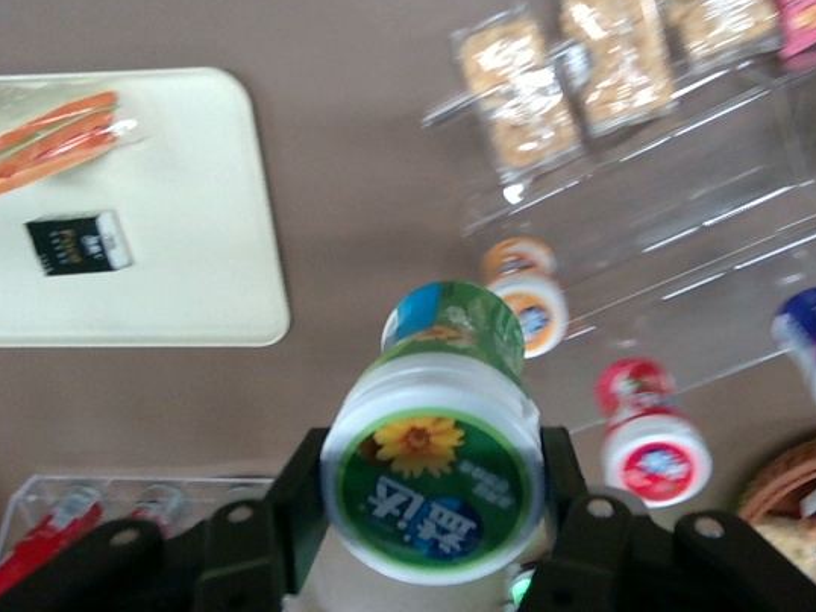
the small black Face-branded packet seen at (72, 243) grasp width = 3 inches
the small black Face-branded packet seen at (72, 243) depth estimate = 21 inches
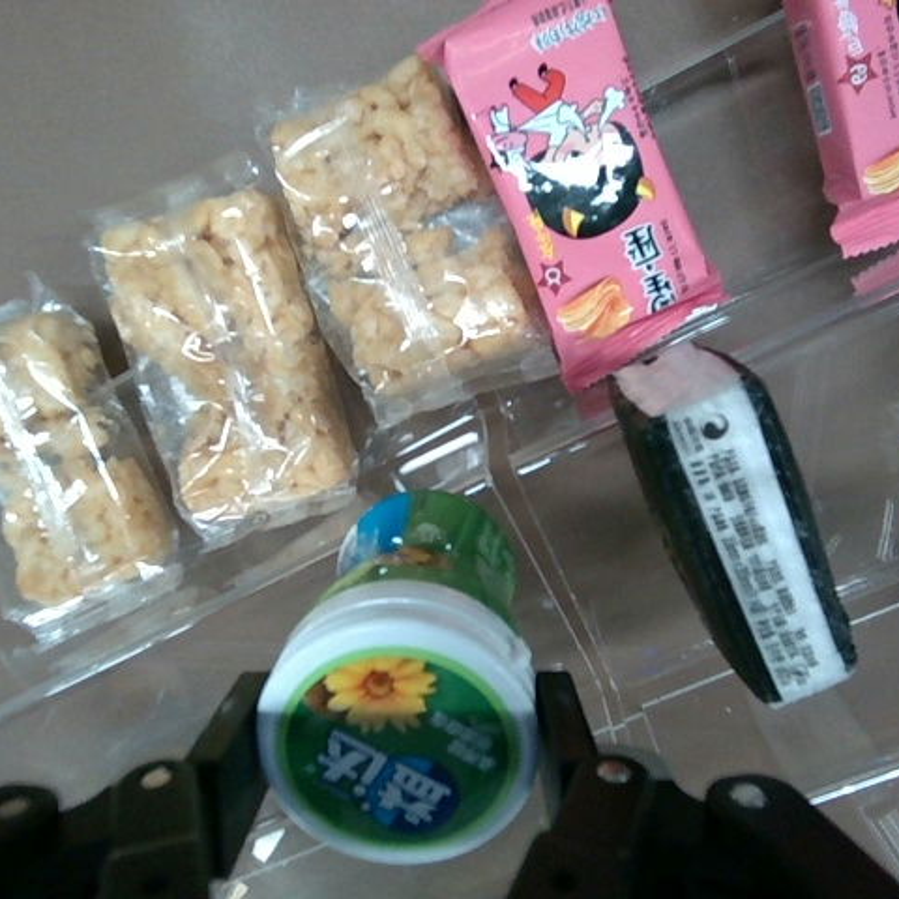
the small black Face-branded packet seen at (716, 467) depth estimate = 6 inches
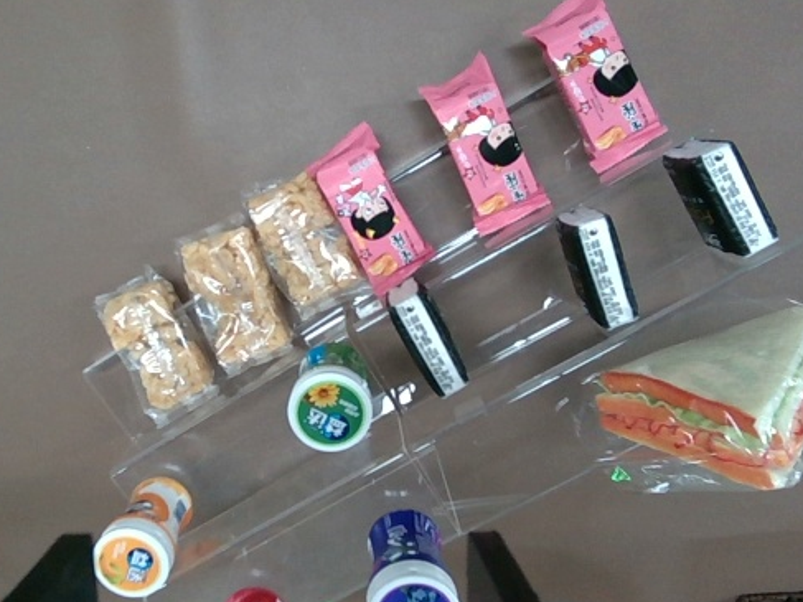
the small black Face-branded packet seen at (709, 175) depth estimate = 16 inches
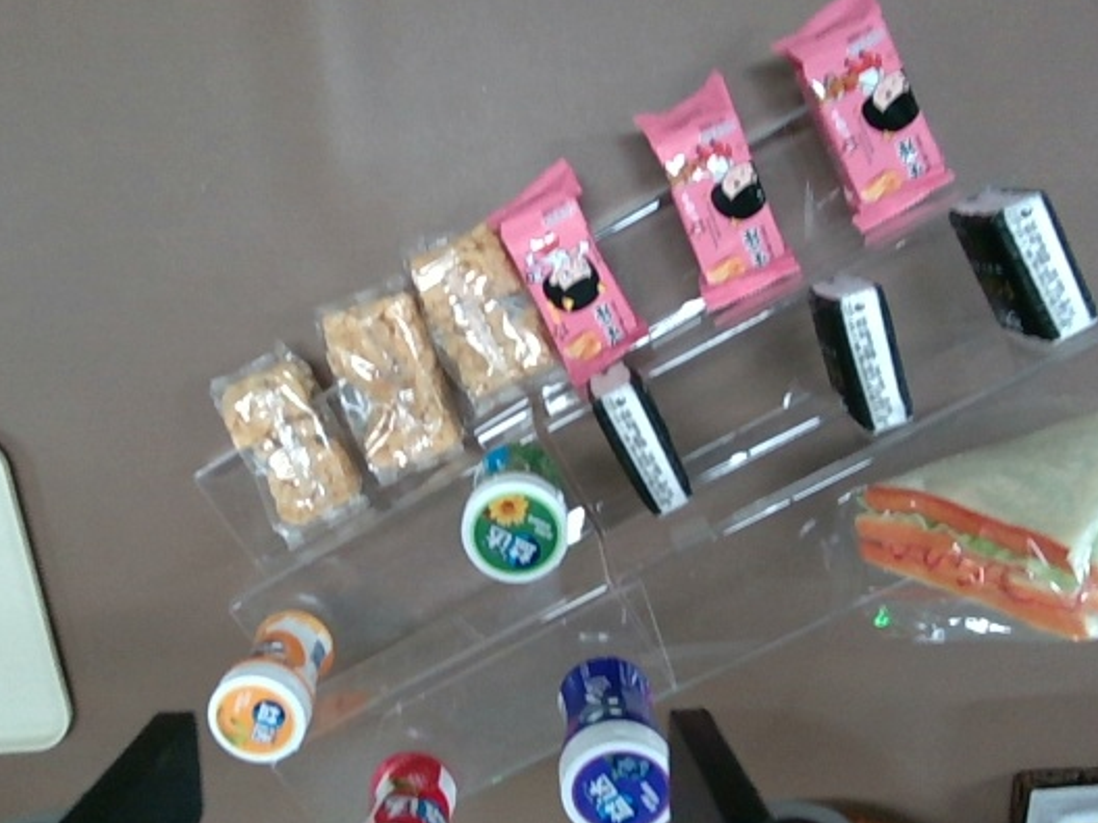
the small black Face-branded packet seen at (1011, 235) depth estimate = 15 inches
